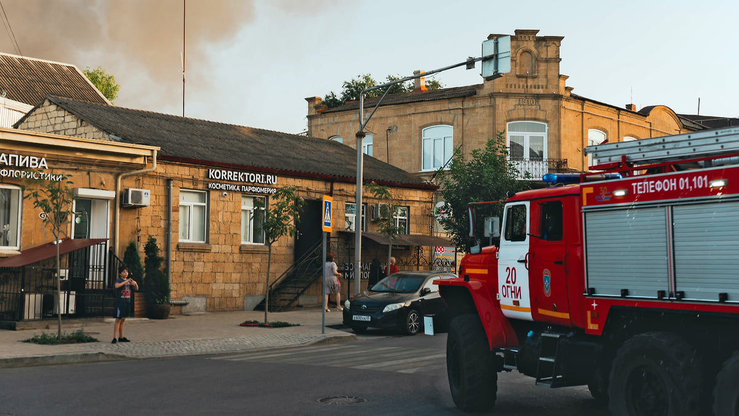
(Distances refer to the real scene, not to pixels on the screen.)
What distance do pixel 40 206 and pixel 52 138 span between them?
13.4 ft

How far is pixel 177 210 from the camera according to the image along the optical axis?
75.3ft

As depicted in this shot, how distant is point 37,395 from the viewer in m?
9.60

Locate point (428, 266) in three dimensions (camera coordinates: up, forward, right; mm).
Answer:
(-2404, 31312, 2442)

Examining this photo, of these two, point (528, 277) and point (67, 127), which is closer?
point (528, 277)

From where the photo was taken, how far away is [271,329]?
19.4 m

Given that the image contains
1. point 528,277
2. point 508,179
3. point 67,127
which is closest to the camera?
point 528,277

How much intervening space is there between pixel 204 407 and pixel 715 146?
6.18 meters

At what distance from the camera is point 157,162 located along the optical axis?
883 inches

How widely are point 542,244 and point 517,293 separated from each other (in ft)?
2.33

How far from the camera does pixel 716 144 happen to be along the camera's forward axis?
6969 millimetres

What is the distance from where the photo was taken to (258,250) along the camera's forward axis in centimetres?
2491

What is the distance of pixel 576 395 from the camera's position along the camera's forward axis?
10078 mm

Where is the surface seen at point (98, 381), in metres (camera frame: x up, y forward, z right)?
(-2.51, 11.05, -3.93)

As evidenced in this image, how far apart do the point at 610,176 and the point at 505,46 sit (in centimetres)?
945

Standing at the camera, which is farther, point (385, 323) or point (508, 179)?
point (508, 179)

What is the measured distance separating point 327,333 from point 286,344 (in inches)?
68.4

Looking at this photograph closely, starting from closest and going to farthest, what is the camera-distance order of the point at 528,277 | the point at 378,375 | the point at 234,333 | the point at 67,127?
the point at 528,277 → the point at 378,375 → the point at 234,333 → the point at 67,127

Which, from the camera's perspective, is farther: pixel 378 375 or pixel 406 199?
pixel 406 199

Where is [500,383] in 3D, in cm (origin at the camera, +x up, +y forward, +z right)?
(-255, 1109, 191)

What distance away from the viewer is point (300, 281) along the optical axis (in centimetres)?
2588

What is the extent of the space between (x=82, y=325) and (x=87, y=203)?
415cm

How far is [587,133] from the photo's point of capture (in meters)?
35.8
